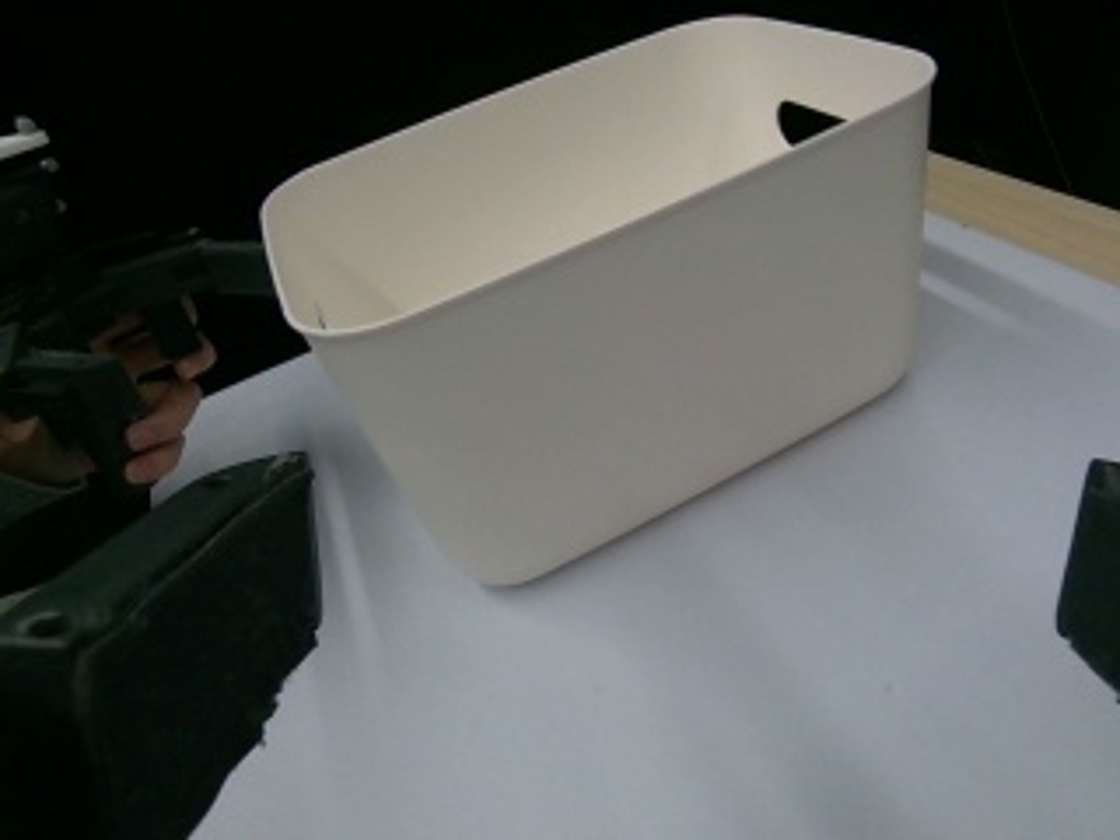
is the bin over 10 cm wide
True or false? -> True
